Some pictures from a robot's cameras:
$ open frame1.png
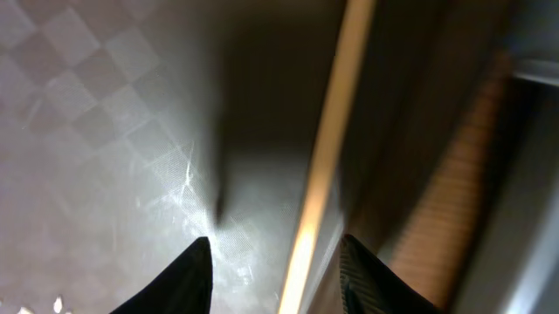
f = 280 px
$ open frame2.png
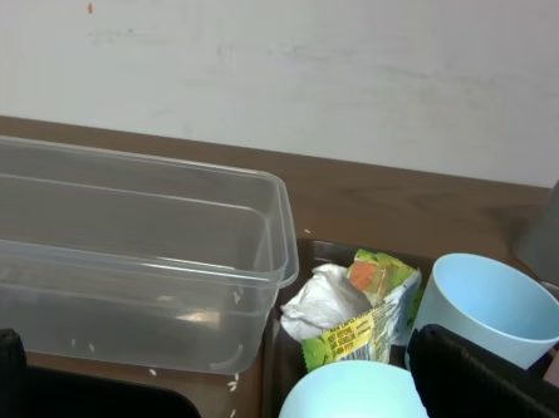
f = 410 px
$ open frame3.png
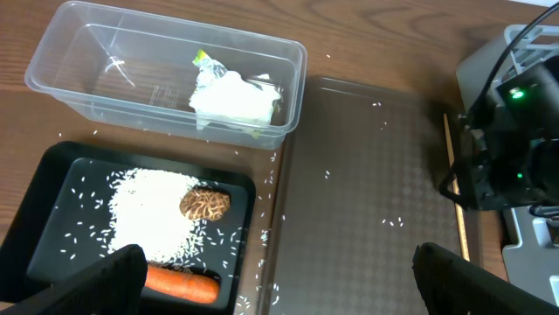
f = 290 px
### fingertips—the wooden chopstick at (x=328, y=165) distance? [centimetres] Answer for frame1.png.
3.6 centimeters

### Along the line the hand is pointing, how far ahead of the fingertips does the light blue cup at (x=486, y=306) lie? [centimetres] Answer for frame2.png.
15.0 centimeters

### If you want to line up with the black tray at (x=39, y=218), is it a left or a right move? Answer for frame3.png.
Left

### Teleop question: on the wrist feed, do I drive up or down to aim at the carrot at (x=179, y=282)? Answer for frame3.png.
Down

